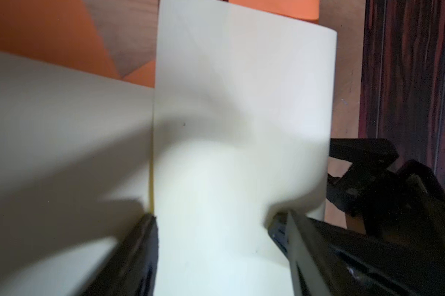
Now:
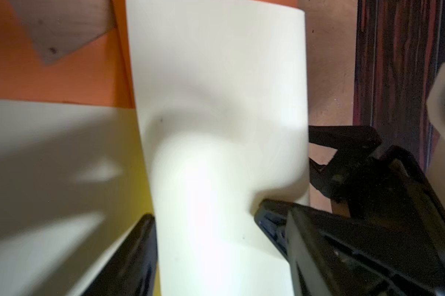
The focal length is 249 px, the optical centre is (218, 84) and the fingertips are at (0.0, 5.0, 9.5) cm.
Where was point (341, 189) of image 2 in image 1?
[357, 203]
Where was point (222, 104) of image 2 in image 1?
[243, 115]
